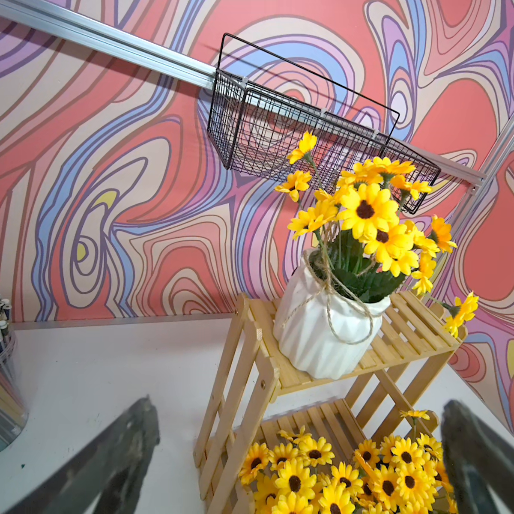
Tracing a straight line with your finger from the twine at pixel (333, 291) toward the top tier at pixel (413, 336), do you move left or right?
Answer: right
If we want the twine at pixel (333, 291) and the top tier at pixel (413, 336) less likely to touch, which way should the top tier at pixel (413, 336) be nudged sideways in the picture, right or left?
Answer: right
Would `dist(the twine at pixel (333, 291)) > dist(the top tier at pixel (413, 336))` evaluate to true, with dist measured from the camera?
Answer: no
